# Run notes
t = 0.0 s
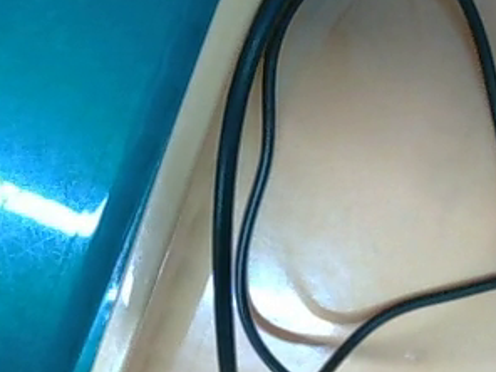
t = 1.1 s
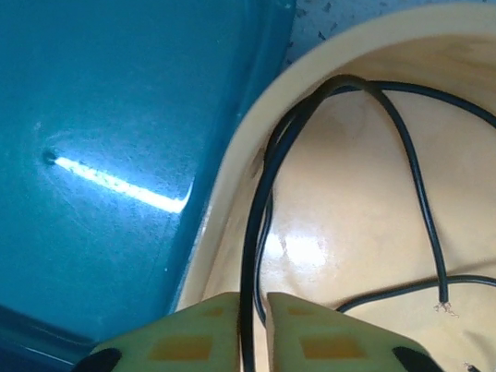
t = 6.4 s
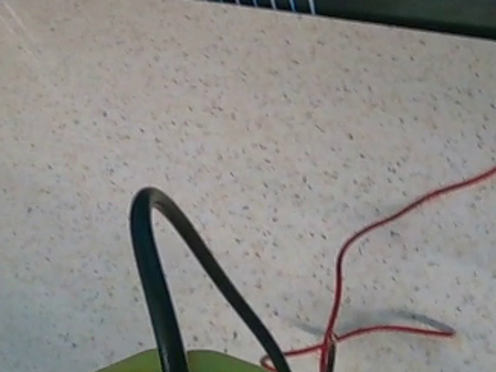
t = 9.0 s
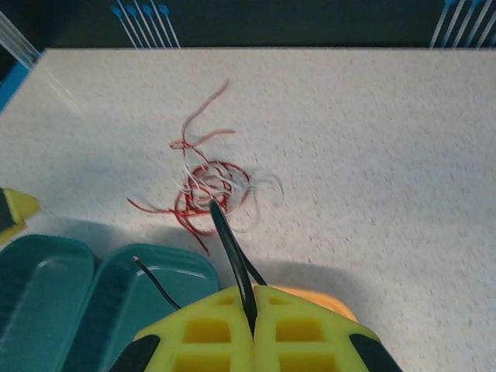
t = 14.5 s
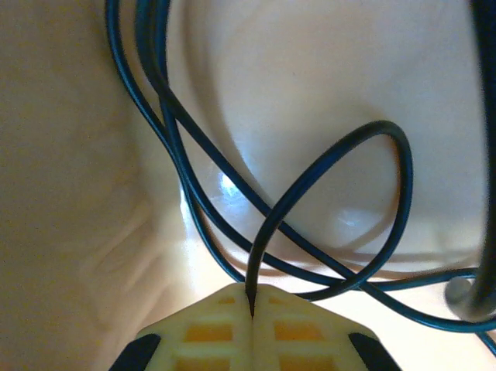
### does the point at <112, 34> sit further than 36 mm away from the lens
yep

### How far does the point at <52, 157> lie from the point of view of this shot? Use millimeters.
63 mm

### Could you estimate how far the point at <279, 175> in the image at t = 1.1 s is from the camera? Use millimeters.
146 mm

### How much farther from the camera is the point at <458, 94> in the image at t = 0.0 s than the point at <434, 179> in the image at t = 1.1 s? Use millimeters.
22 mm

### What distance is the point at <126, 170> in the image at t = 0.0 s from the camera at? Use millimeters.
175 mm

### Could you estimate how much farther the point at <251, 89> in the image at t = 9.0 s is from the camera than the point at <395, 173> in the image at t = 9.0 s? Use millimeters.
127 mm

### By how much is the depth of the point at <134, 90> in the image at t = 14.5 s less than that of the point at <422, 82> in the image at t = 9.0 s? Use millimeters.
426 mm

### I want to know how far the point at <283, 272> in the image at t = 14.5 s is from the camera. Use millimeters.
108 mm

